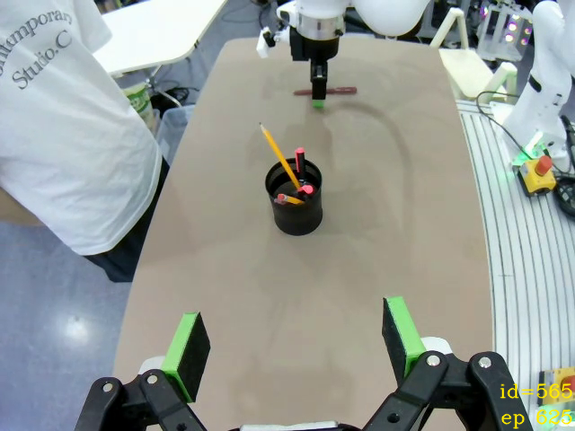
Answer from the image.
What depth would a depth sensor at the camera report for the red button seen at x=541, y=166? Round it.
Roughly 60 cm.
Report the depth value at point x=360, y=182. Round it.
Roughly 57 cm.
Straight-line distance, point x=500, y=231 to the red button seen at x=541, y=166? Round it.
Roughly 20 cm.
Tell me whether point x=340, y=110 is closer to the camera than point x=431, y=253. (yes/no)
No.
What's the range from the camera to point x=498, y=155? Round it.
Roughly 73 cm.
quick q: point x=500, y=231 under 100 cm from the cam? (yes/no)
Yes.
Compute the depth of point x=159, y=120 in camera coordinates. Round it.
Roughly 189 cm.
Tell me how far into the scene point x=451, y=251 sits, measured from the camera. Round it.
Roughly 49 cm.
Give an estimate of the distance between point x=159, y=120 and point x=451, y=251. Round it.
Roughly 191 cm.
